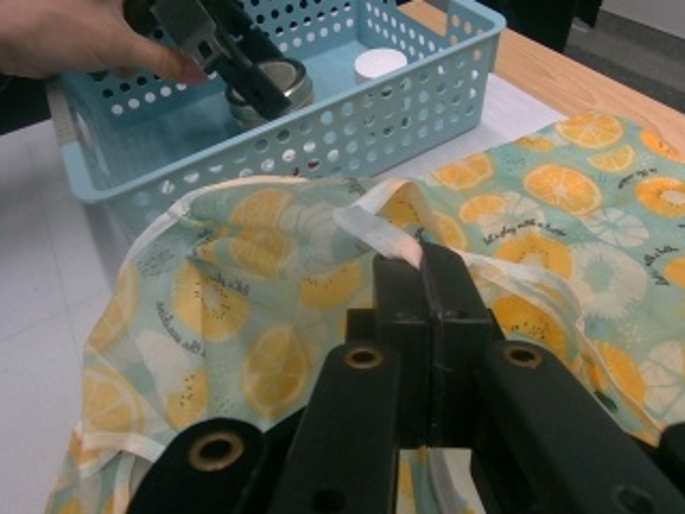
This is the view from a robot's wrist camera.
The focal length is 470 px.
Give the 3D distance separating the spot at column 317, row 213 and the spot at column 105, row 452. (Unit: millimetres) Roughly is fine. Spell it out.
One hundred fifty-two millimetres

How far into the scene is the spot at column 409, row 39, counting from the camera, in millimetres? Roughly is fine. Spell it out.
Four hundred nine millimetres

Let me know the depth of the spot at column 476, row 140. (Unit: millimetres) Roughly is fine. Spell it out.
Three hundred sixty-four millimetres

